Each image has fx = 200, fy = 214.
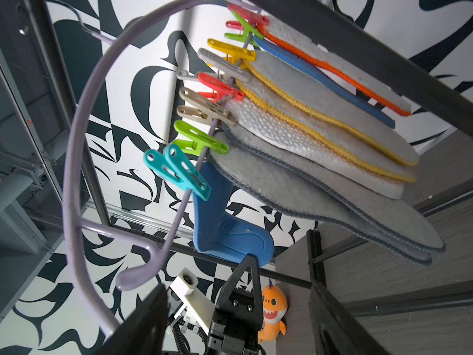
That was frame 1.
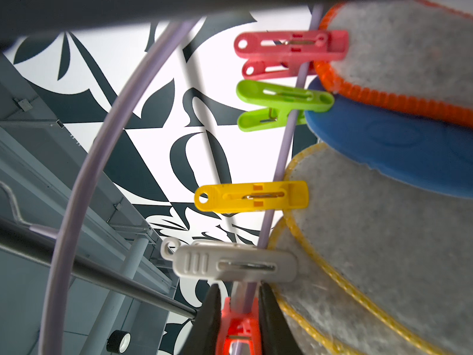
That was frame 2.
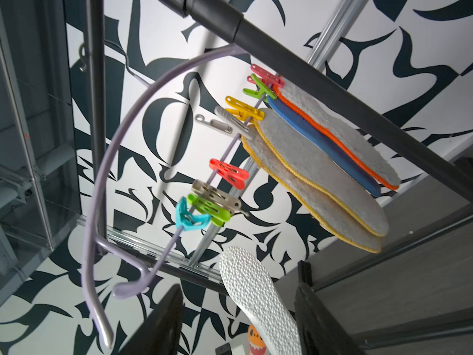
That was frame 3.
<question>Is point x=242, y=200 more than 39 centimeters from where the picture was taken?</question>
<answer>Yes.</answer>
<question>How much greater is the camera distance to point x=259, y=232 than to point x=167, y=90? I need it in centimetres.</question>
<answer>27.1 centimeters.</answer>
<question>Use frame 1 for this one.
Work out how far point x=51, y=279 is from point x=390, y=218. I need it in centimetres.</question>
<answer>101.4 centimeters.</answer>
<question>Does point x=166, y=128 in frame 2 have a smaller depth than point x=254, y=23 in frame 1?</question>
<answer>No.</answer>
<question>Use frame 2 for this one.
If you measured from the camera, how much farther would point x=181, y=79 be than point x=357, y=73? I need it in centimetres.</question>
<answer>20.8 centimeters.</answer>
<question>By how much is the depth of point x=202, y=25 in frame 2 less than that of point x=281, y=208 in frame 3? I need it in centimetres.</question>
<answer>43.3 centimeters.</answer>
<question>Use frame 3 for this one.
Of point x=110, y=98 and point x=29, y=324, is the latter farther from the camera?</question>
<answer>Yes.</answer>
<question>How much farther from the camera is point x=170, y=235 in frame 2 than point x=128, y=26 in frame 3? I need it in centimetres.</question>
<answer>29.2 centimeters.</answer>
